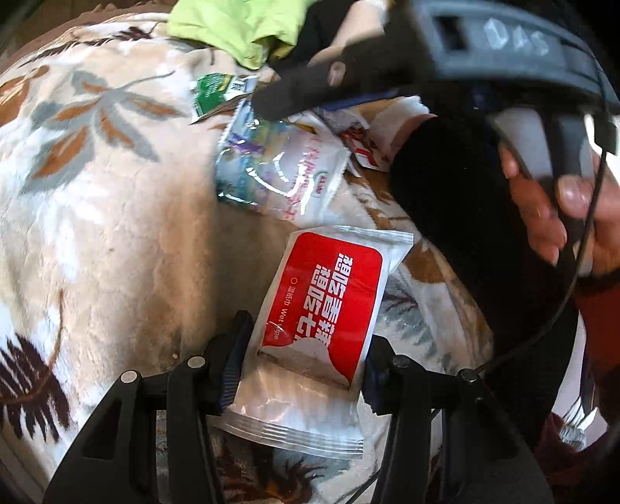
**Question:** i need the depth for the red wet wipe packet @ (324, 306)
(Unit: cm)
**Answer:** 8.8

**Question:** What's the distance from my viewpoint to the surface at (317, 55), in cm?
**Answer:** 18.5

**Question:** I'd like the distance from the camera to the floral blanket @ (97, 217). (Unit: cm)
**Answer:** 9.6

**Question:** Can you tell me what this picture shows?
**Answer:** A black gripper is positioned around a small packet on a patterned blanket, with a person's hand holding a black device nearby.

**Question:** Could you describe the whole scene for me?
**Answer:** A soft, pale blanket with a leaf pattern is spread out, and several small packets lie on it. The black jaws of a gripper reach in from the bottom around one of the packets. On the right, someone in dark clothing is holding a black device with a cable, and a bright green cloth lies at the top.

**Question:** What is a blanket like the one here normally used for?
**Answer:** It is normally used to keep people warm.

